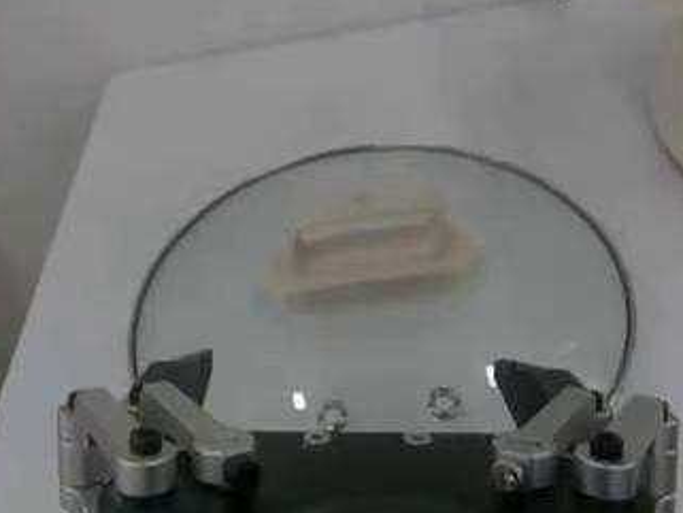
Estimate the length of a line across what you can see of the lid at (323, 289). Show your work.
Physical size ≈ 28.5 cm
Edge pixels: (143, 289), (628, 289)
Size in pixels = 628 − 143 = 485 px
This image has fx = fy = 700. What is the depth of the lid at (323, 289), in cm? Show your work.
Distance from the camera = focal length × physical size / size in pixels = 700 × 28.5 / 485 = 41.1 cm
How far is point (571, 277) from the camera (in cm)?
39.3
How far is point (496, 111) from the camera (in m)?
0.544
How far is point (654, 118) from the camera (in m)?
0.489
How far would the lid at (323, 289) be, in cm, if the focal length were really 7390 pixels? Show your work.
Distance from the camera = focal length × physical size / size in pixels = 7390 × 28.5 / 485 = 434.3 cm
